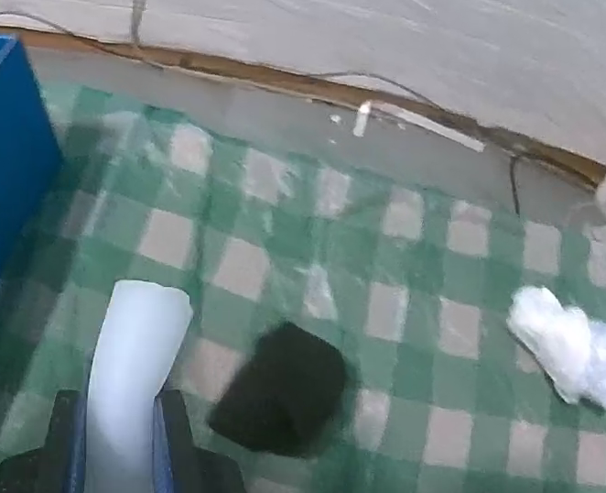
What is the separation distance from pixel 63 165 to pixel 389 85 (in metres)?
0.695

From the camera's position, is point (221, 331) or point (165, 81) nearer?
point (221, 331)

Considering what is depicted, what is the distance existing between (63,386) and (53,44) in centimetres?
91.0

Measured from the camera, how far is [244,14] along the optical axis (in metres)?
0.880

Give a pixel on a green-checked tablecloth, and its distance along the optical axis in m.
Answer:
(463, 406), 0.336 m

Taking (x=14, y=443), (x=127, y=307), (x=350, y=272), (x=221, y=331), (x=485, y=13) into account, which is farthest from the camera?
(x=485, y=13)

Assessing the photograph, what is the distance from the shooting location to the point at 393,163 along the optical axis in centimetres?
92.8

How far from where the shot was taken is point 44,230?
332 millimetres

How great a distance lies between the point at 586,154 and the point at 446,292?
0.754 meters

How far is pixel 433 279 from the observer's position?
369mm

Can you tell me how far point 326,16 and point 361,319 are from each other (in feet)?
2.130

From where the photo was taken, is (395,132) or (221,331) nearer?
(221,331)

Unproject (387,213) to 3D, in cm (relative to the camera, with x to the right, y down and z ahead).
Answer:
(5.8, -2.2, 37.9)

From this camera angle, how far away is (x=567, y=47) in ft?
2.594

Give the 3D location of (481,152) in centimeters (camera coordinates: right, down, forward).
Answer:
(32.5, -16.2, 96.7)

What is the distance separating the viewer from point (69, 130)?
38.3 cm

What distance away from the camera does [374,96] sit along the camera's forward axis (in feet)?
3.170

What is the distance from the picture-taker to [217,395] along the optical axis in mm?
306
